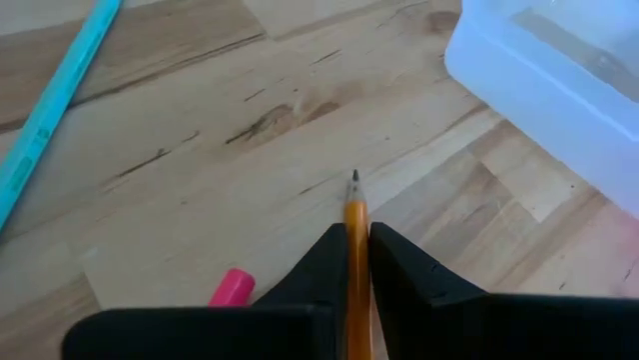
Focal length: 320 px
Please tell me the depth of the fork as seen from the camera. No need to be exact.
Not visible
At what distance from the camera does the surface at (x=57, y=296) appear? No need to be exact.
8 cm
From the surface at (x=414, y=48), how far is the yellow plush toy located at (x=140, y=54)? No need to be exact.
Yellow plush toy not found
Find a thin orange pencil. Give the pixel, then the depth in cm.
(x=355, y=261), 9 cm
